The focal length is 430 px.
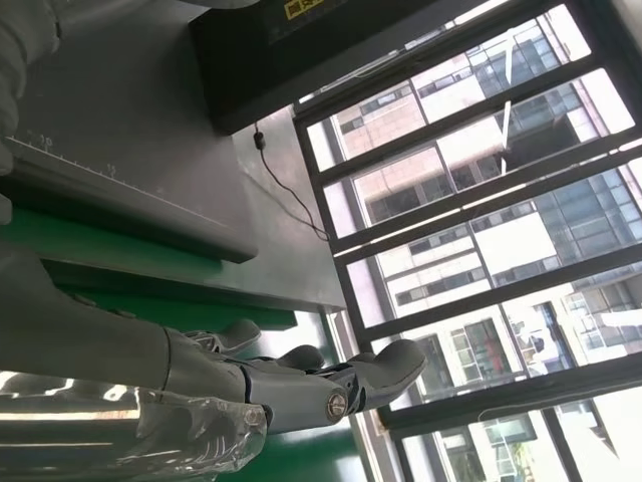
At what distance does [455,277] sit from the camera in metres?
2.331

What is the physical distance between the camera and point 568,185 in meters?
2.161

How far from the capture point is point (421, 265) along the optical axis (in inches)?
94.91

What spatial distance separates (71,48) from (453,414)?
233.8cm

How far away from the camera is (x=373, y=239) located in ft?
8.308

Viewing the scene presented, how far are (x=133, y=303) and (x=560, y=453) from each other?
2.307 m

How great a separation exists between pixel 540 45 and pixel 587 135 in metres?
0.552

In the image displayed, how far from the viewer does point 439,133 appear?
2.448 metres

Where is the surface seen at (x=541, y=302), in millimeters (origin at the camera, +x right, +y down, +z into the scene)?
(1083, 305, 2152)

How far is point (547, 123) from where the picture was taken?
7.310ft

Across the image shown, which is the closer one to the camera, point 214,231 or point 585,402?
point 214,231

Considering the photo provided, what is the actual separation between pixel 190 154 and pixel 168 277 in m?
0.110

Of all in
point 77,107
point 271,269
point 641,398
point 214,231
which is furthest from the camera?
point 641,398

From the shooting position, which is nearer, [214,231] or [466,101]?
[214,231]

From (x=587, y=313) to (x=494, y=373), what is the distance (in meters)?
0.518

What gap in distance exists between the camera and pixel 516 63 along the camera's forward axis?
7.679 ft

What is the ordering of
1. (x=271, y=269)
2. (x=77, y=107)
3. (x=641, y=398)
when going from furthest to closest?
(x=641, y=398) → (x=271, y=269) → (x=77, y=107)

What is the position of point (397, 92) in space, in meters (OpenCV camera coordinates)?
(0.456, -0.884, 2.608)

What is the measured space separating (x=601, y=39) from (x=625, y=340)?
1457 millimetres

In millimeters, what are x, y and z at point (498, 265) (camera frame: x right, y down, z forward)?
(909, 127, 2249)

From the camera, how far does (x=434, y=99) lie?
98.55 inches

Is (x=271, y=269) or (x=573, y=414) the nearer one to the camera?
(x=271, y=269)

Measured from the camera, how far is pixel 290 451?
19.45 inches
